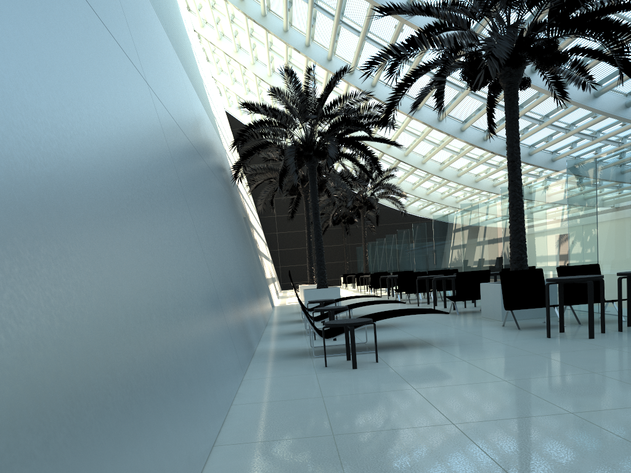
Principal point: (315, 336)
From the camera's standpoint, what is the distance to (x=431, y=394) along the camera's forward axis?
452 cm

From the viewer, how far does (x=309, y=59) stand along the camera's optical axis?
20398mm

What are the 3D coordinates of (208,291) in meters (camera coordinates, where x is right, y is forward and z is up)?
(-1.07, 5.40, 0.45)

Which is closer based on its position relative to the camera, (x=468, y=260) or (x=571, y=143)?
(x=468, y=260)

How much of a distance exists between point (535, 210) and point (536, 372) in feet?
24.7

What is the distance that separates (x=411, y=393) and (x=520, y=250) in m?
6.15

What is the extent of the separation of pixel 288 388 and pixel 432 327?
470 cm

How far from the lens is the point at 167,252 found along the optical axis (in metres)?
4.05

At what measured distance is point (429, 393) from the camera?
4569mm

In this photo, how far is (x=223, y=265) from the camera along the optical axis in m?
7.48

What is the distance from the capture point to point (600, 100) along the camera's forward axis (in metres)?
14.9

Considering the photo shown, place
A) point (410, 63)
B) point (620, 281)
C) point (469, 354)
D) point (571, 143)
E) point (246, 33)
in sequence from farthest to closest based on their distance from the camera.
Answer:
1. point (246, 33)
2. point (571, 143)
3. point (410, 63)
4. point (620, 281)
5. point (469, 354)

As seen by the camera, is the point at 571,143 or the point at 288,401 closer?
the point at 288,401

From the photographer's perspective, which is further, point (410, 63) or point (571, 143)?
point (571, 143)

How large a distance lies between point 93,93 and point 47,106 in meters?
1.03

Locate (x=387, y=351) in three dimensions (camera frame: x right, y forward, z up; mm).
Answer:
(932, 6974, -202)

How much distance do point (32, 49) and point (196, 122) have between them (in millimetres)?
8550

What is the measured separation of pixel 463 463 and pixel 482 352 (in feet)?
12.0

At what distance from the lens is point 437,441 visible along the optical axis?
332 cm

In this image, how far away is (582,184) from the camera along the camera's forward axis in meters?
9.11

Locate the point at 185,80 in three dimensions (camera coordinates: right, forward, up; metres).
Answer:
(-2.61, 10.77, 5.12)

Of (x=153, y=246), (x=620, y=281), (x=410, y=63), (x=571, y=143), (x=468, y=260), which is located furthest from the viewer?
(x=571, y=143)

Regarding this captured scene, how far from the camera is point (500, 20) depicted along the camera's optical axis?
8.01 m
